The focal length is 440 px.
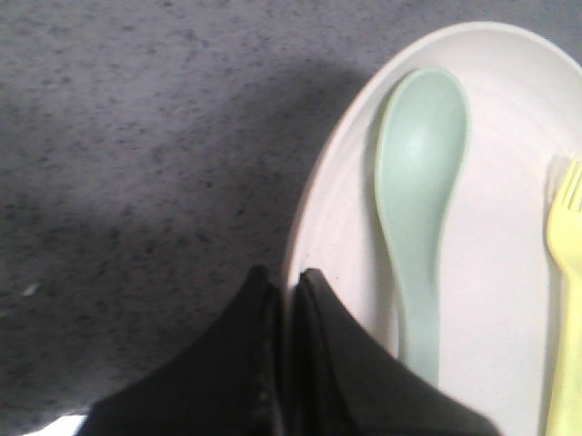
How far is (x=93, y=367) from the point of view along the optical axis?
166mm

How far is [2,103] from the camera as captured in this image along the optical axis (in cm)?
16.5

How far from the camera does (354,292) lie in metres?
0.160

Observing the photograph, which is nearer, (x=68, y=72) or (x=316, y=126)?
(x=68, y=72)

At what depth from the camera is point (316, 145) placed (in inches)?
9.72

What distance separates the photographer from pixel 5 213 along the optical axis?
15.9cm

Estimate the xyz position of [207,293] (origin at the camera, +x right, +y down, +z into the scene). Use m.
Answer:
(-0.037, 0.042, 0.196)

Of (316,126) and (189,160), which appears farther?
(316,126)

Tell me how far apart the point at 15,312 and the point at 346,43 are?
0.730 feet

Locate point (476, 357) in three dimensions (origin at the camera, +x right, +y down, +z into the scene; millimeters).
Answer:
(78, 67, 189)

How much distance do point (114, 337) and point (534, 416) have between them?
0.187 m

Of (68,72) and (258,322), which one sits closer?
(258,322)

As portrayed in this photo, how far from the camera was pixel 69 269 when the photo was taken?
0.168m

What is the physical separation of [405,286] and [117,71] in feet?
0.487

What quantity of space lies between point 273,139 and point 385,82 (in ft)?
0.293

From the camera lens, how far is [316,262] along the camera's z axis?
149 mm

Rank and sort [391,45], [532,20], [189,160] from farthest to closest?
[532,20] > [391,45] > [189,160]

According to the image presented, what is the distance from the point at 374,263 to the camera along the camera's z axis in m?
0.167

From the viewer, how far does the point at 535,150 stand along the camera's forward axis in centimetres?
21.3

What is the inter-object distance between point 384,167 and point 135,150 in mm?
103

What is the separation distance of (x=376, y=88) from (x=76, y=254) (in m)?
0.126

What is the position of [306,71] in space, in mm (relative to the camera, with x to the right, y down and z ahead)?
(8, -72, 252)

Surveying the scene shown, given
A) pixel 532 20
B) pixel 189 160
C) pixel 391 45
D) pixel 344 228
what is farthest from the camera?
pixel 532 20
